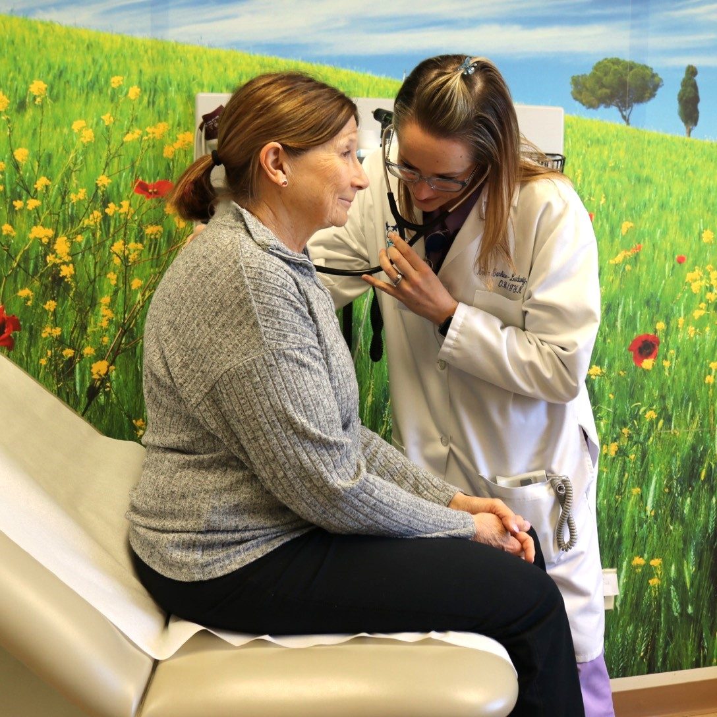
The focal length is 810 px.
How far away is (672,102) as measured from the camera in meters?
2.25

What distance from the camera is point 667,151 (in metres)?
2.26

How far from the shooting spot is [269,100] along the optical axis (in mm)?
1290

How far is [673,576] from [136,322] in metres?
1.67

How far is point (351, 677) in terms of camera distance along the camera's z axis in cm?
106

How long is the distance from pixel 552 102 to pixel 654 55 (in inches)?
13.2

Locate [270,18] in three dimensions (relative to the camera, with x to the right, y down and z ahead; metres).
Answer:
(-0.21, -0.80, 1.91)

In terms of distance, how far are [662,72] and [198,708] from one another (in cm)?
202

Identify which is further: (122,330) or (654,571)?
(654,571)

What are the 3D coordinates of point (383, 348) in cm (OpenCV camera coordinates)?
(6, -2, 192)

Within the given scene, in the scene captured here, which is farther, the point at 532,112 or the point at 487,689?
the point at 532,112

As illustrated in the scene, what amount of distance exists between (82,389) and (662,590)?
171 cm

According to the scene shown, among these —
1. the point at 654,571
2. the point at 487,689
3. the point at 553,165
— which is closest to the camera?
the point at 487,689

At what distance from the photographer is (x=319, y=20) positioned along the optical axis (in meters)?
1.93

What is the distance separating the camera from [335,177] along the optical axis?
132 centimetres

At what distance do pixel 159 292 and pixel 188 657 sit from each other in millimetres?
538

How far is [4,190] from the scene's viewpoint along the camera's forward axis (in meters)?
1.79

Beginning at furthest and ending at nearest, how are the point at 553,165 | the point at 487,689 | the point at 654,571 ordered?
the point at 654,571 → the point at 553,165 → the point at 487,689

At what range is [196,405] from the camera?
1.16 metres

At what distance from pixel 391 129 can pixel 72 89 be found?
2.47 ft

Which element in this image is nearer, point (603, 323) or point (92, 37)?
point (92, 37)

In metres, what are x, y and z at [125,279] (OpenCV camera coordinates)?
(-0.54, -0.18, 1.88)

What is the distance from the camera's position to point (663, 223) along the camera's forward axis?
89.2 inches
